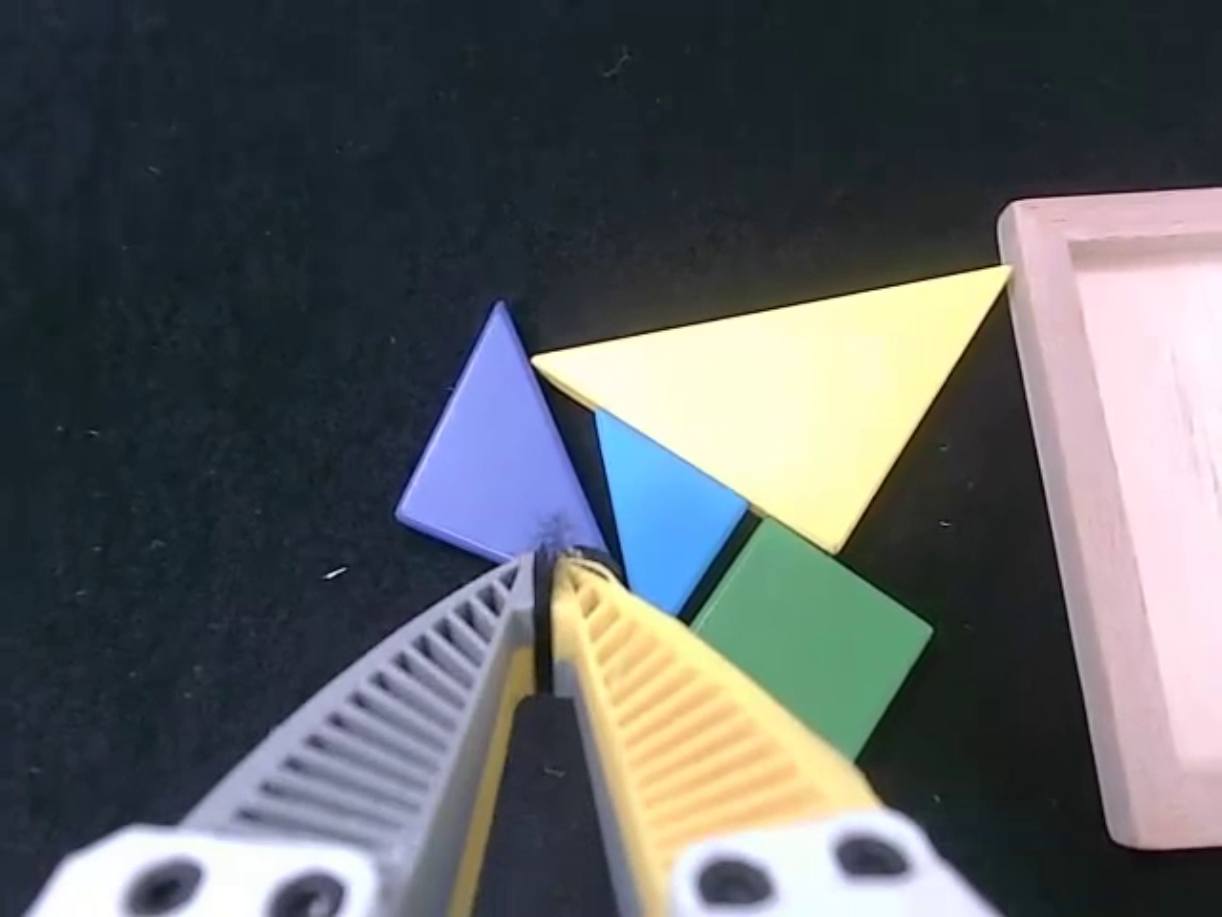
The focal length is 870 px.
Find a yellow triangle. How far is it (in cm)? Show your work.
Location: (795, 405)
Endpoints: (769, 312), (813, 541)
Apparent size = √((813 − 769)² + (541 − 312)²) = 233 px
Actual size ≈ 4.5 cm
Distance from the camera = focal length × actual size ÷ apparent size = 870 × 4.5 ÷ 233 = 16.8 cm
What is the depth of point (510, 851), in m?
0.153
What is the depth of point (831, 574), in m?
0.153
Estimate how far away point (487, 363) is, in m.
0.170
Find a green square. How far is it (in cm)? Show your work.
Location: (829, 644)
Endpoints: (723, 577), (893, 694)
Apparent size = √((893 − 723)² + (694 − 577)²) = 206 px
Actual size ≈ 3.4 cm
Distance from the camera = focal length × actual size ÷ apparent size = 870 × 3.4 ÷ 206 = 14.4 cm
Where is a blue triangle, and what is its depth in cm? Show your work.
Location: (493, 488)
Endpoints: (407, 486), (555, 424)
Apparent size = √((555 − 407)² + (486 − 424)²) = 160 px
Actual size ≈ 3.0 cm
Distance from the camera = focal length × actual size ÷ apparent size = 870 × 3.0 ÷ 160 = 16.3 cm
